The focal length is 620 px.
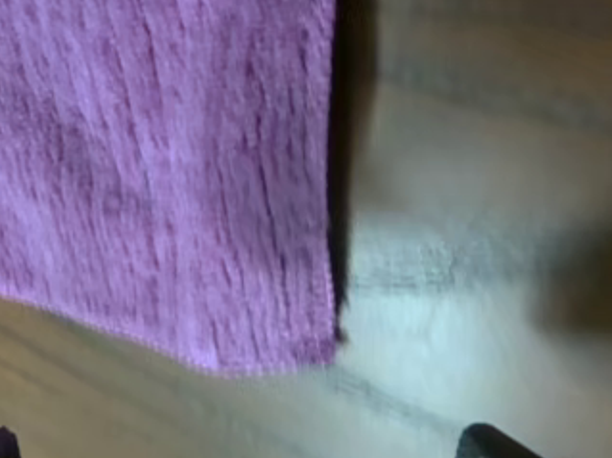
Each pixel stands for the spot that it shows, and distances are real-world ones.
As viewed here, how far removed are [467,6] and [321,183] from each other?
0.037m

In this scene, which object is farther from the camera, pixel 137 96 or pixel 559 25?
pixel 137 96

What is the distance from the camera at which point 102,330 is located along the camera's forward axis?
0.159 m

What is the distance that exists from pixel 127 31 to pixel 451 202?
0.069m

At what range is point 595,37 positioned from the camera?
9.0cm

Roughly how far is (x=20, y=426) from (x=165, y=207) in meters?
0.119

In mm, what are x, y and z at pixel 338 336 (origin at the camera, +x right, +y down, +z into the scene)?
(6, 22, 127)

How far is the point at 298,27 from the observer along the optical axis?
104 millimetres

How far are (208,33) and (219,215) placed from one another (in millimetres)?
35

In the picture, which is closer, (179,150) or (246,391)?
(179,150)

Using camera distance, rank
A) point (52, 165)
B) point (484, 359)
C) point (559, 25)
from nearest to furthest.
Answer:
point (559, 25) → point (484, 359) → point (52, 165)

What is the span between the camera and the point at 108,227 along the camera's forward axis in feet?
0.461

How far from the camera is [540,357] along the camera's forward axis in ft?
0.364

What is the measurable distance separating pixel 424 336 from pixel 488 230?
25 millimetres

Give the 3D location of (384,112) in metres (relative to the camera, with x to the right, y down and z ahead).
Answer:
(0.013, -0.019, 0.106)

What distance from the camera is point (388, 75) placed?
104 millimetres

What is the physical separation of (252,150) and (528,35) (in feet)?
0.161

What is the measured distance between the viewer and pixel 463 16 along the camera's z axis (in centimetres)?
9.6

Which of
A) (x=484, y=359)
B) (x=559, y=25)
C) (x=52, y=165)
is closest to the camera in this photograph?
(x=559, y=25)

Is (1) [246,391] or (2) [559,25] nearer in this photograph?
(2) [559,25]

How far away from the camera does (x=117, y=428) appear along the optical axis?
0.173 metres

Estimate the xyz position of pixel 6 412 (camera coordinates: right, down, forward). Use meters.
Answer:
(-0.102, 0.063, 0.199)

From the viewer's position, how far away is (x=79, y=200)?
0.462 feet
